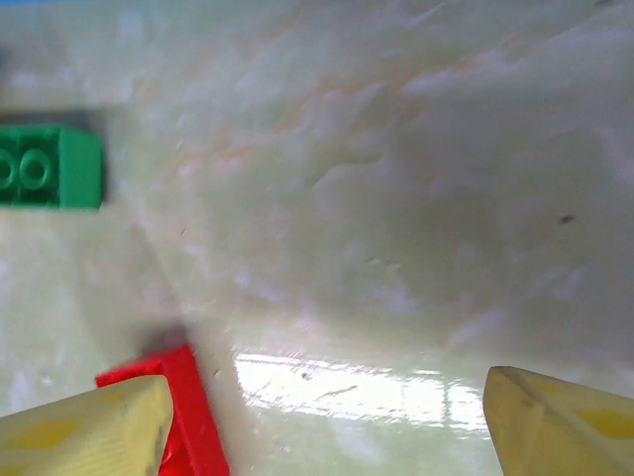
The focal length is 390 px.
If I nudge the green lego at pixel x=52, y=168 horizontally to decrease its separation from the gripper, does it move left or right?

Right.

If the arm picks up the red lego at pixel x=192, y=453 and sets it down on the green lego at pixel x=52, y=168, is its sideways motion in the image leftward?

Yes.

